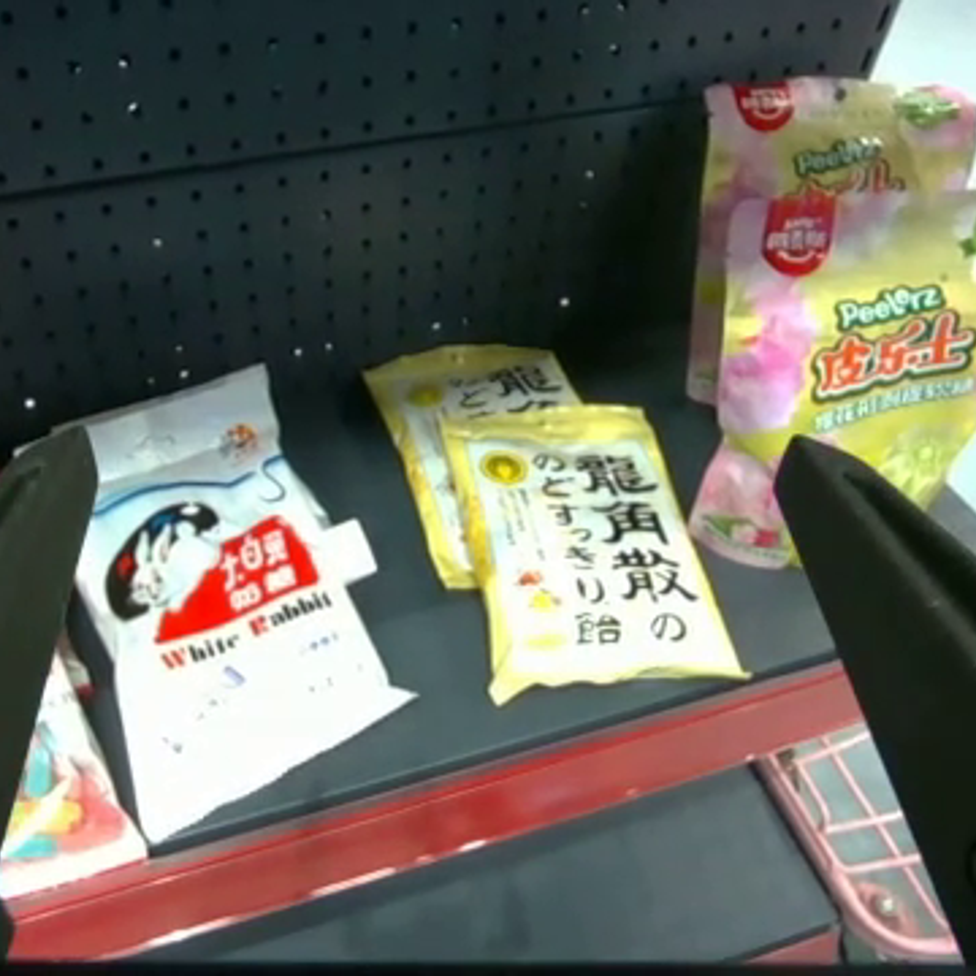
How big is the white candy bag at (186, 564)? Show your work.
Physical size ≈ 20.9 cm
Edges: (118, 412), (281, 773)
Size in the image = sqrt((281 - 118)^2 + (773 - 412)^2) = 396 px
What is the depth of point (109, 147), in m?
0.454
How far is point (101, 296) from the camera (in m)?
0.507
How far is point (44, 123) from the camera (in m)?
0.438
